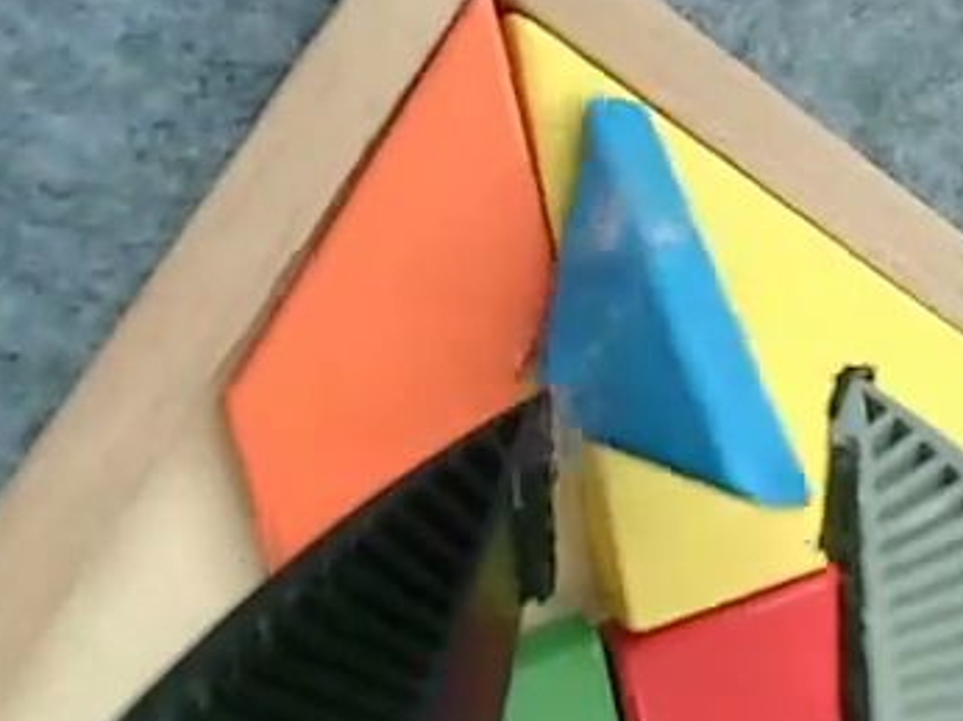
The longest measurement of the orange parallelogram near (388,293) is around 50 mm.
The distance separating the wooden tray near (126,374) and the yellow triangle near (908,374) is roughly 85 mm.
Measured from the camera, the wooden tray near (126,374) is 119 mm away.
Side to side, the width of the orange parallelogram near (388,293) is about 25 mm.
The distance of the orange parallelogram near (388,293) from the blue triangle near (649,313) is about 29 mm.
